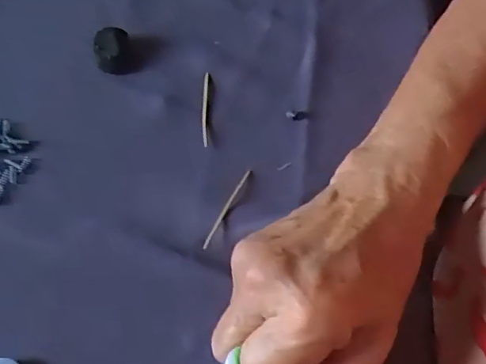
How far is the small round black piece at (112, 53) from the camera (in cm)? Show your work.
Opposite edges: (112, 26), (112, 74)
True span ≈ 3.1 cm
Span in pixels = 74 - 26 = 48 px
Focal length ≈ 520 px
Distance = focal length · true span / span in pixels = 520 · 3.1 / 48 = 33.6 cm
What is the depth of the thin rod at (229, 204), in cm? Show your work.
Opposite edges: (251, 170), (202, 248)
True span ≈ 5.2 cm
Span in pixels = √((251 - 202)² + (248 - 170)²) = 92 px
Distance = focal length · true span / span in pixels = 520 · 5.2 / 92 = 29.4 cm
